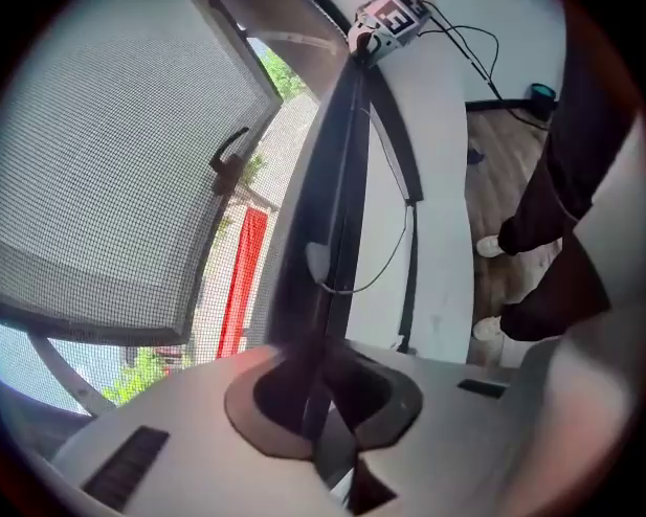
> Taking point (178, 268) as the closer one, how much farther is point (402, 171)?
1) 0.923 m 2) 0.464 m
2) 0.464 m
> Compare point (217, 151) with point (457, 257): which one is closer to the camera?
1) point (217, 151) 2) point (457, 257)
1) point (217, 151)
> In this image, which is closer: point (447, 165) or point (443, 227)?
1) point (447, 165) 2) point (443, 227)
1) point (447, 165)
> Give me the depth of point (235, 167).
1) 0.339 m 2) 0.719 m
1) 0.339 m
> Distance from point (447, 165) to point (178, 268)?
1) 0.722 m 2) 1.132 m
2) 1.132 m
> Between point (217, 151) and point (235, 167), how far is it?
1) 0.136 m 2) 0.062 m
2) 0.062 m
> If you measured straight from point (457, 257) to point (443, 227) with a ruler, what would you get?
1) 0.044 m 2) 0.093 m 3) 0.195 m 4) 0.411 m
3) 0.195 m
